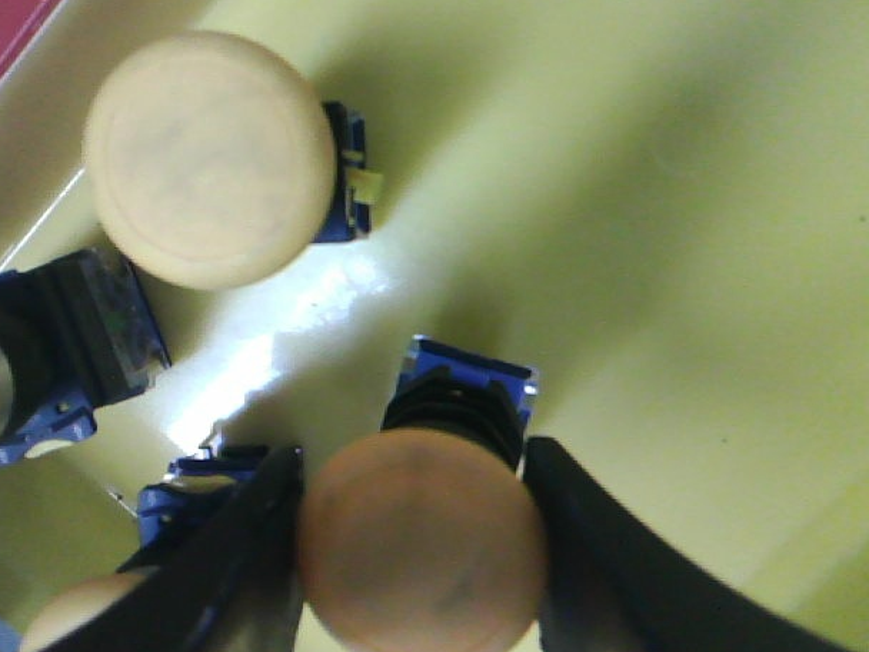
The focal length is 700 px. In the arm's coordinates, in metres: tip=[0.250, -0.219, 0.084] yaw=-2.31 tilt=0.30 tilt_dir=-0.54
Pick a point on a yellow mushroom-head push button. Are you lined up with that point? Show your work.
Yellow mushroom-head push button: at (209, 147)
Where the gripper would land: (425, 499)
Gap right in the picture: about -0.031 m
Gap up in the picture: about 0.058 m
Picture right, in the arm's axes = (cos(yaw), sin(yaw)) = (cos(-2.31), sin(-2.31)) = (-0.674, -0.739)
Picture up, in the arm's axes = (-sin(yaw), cos(yaw)) = (0.739, -0.674)
Move = gap right * picture right + gap up * picture up = -0.031 * (-0.674, -0.739) + 0.058 * (0.739, -0.674) = (0.064, -0.016) m
Goal = tip + move = (0.250, -0.219) + (0.064, -0.016) = (0.314, -0.235) m
Distance to move = sqrt(0.064^2 + (-0.016)^2) = 0.066 m
Lined up (within 0.02 m)? 0.066 >= 0.02, so no
